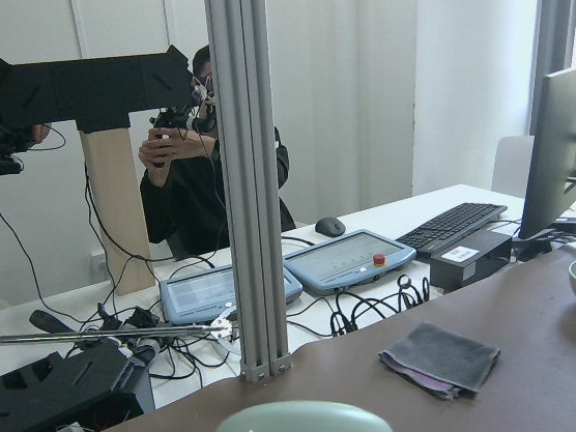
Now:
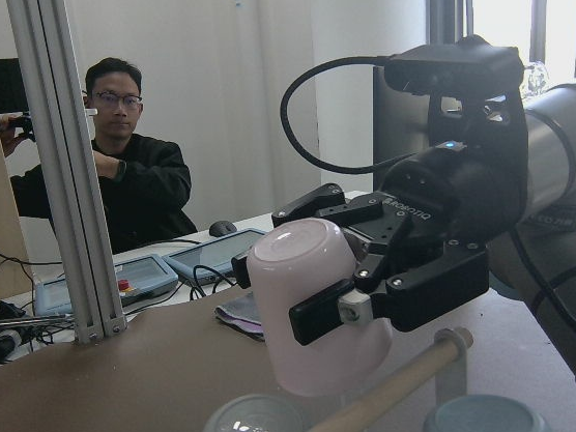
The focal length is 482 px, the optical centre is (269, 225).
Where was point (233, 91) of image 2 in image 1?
[323, 67]
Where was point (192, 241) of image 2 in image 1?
[301, 240]
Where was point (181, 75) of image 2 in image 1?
[271, 49]
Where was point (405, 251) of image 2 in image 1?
out of view
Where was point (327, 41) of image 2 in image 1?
[432, 18]
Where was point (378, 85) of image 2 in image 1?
[546, 100]
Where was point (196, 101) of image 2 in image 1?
[284, 76]
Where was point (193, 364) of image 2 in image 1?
hidden
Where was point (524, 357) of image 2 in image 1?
out of view
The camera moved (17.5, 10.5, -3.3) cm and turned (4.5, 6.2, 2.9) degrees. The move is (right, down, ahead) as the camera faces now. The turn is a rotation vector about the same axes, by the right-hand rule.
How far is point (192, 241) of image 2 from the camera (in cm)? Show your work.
Same point in image 1: (301, 240)
Lens distortion: small
Without the rotation = (301, 240) rotated by (-4.5, -6.2, -2.9) degrees = (250, 278)
Parallax in x = 250 - 192 = 58 px
Pixels from centre = 250 - 269 = -19 px
Depth = (focal length * move right - pixels from centre * move ahead) / parallax = (482 * 17.5 - (-19) * (-3.3)) / 58 = (8435 - 62.7) / 58 = 8372.3 / 58 = 144.3 cm
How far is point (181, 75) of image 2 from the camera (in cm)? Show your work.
Same point in image 1: (271, 49)
Lens distortion: small
Without the rotation = (271, 49) rotated by (-4.5, -6.2, -2.9) degrees = (211, 91)
Parallax in x = 211 - 181 = 30 px
Pixels from centre = 211 - 269 = -58 px
Depth = (focal length * move right - pixels from centre * move ahead) / parallax = (482 * 17.5 - (-58) * (-3.3)) / 30 = (8435 - 191.4) / 30 = 8243.6 / 30 = 274.8 cm
